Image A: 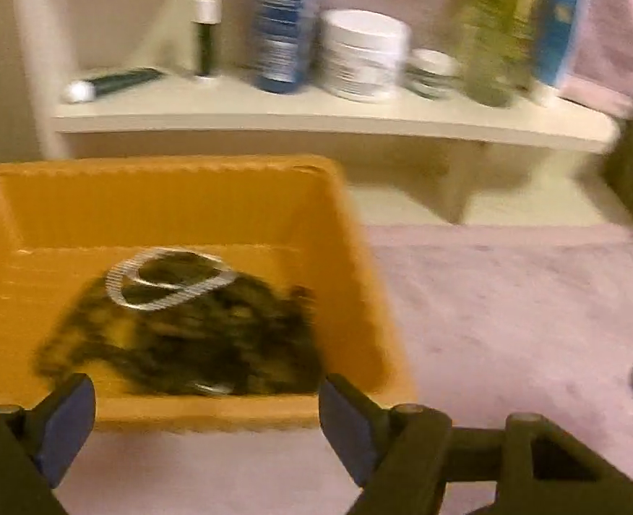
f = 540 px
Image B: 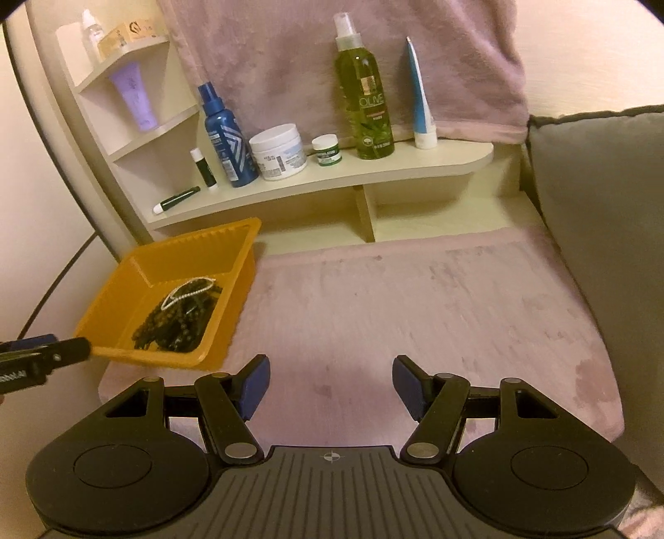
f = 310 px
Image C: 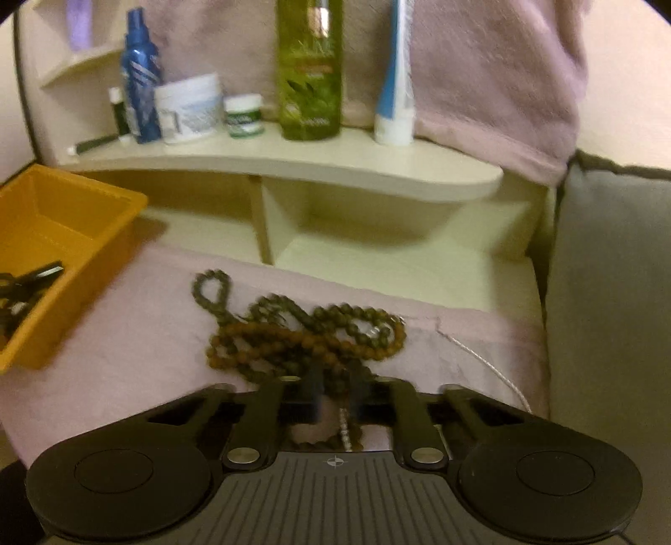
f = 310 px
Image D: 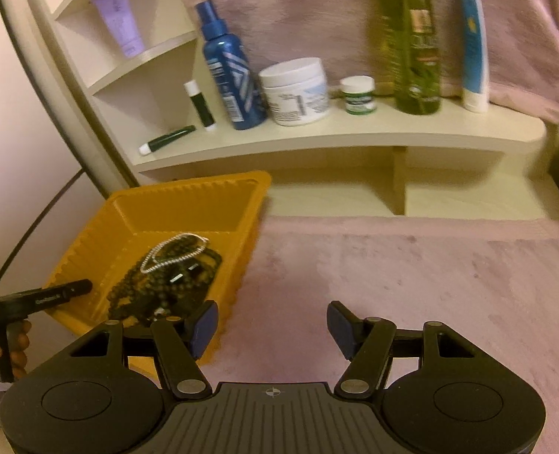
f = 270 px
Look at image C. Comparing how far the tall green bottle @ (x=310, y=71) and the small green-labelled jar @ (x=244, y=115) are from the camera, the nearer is the tall green bottle.
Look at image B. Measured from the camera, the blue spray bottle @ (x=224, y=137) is 35 cm away.
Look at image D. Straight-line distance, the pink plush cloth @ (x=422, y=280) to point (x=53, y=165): 61 cm.
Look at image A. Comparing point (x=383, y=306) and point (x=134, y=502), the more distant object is point (x=383, y=306).
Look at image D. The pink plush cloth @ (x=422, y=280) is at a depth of 22 cm.
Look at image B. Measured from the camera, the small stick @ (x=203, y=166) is 41 cm away.
